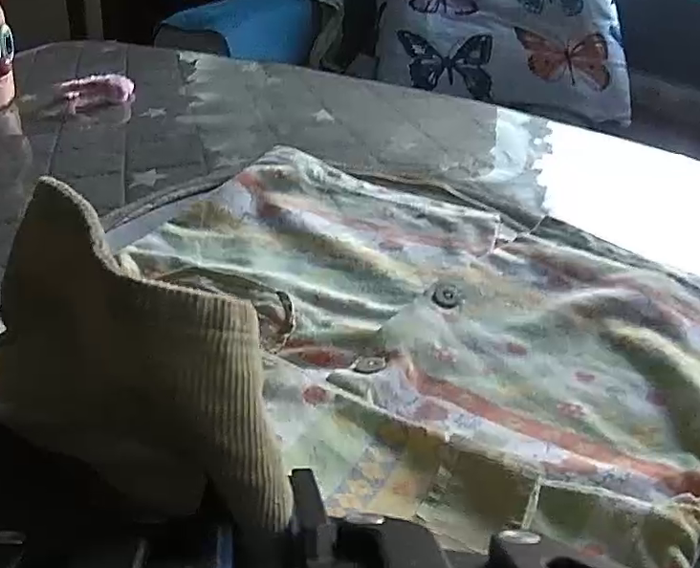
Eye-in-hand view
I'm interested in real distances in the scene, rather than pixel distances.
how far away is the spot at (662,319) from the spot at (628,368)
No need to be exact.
5 cm.
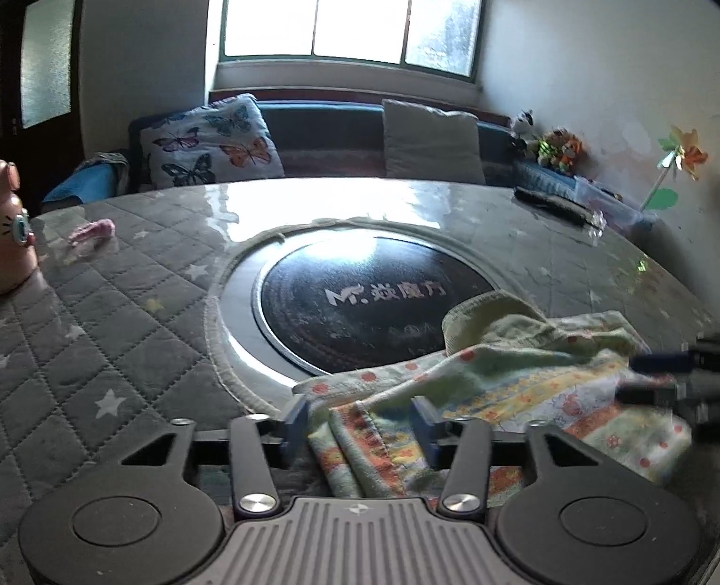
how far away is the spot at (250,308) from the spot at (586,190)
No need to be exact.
180 cm.
